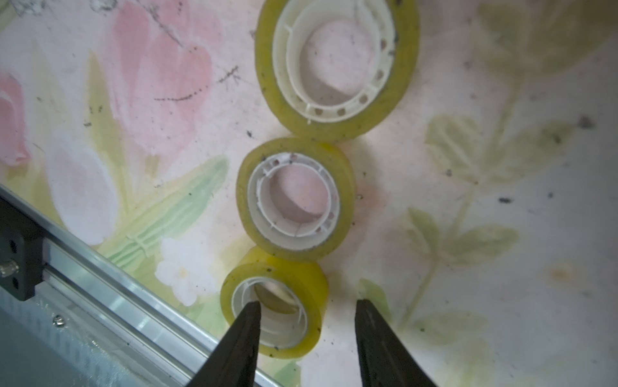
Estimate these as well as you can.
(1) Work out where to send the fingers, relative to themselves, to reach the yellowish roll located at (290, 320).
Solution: Left 0.008 metres, down 0.012 metres, forward 0.006 metres
